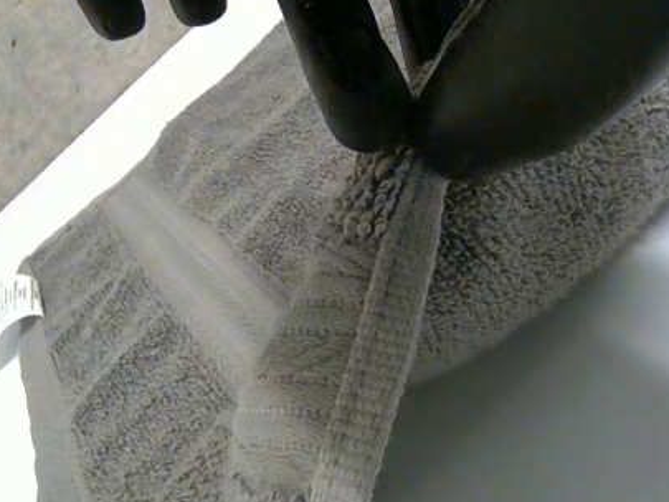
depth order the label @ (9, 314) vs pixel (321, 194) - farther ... the label @ (9, 314)
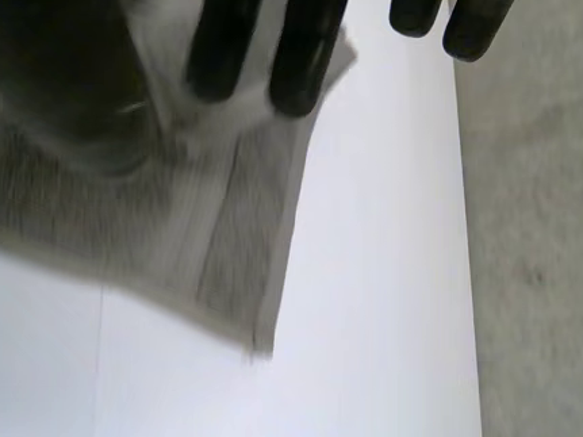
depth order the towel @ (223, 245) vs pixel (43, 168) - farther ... the towel @ (223, 245)
